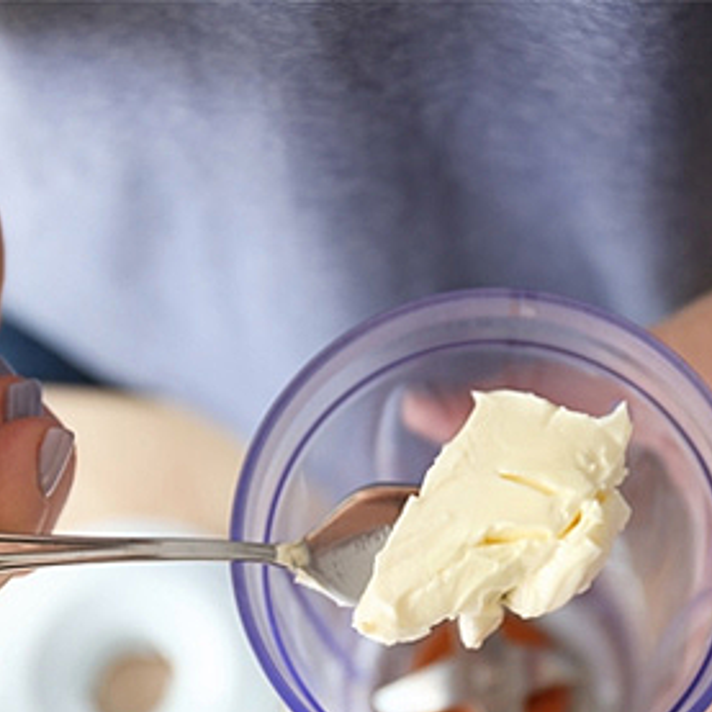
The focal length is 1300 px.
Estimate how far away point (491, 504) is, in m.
0.308
